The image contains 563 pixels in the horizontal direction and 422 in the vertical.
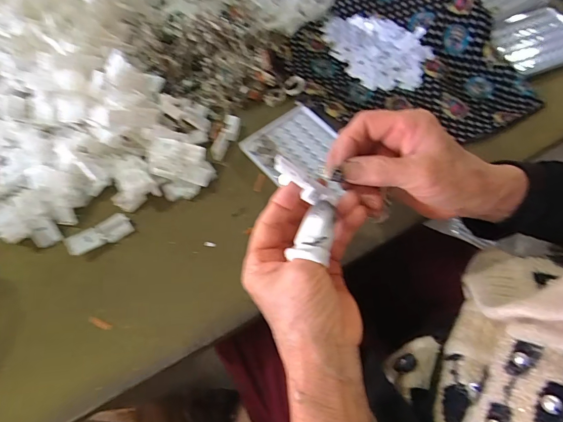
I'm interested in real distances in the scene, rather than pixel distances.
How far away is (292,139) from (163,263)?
0.192 metres

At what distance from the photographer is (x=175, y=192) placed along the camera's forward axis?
1.281 ft

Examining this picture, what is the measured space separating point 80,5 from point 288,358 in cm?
47.0

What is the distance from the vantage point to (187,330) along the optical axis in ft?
1.075

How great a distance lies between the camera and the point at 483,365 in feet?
0.834

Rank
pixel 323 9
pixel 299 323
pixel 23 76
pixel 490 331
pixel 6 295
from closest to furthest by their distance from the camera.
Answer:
pixel 299 323, pixel 490 331, pixel 6 295, pixel 23 76, pixel 323 9

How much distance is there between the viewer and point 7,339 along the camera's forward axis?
12.99 inches

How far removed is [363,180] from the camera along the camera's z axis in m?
0.271

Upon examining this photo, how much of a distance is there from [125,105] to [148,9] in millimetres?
215

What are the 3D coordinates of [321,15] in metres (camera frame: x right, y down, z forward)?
(0.057, -0.279, 0.520)

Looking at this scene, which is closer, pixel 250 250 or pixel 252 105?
pixel 250 250

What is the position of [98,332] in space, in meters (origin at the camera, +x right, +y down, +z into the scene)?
(-0.160, 0.106, 0.329)

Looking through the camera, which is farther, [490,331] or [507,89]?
[507,89]

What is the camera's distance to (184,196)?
389 millimetres

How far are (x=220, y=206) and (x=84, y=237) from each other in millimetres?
132

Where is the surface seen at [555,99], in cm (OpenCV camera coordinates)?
(34.2, -14.0, 44.8)

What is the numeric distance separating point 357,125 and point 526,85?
311 mm

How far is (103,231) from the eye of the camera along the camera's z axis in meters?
0.366

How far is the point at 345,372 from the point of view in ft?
0.792

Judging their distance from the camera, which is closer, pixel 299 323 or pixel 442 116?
pixel 299 323

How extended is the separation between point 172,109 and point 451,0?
37.3cm

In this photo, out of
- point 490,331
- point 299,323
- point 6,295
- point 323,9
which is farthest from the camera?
point 323,9

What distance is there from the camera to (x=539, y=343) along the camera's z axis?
0.671 ft
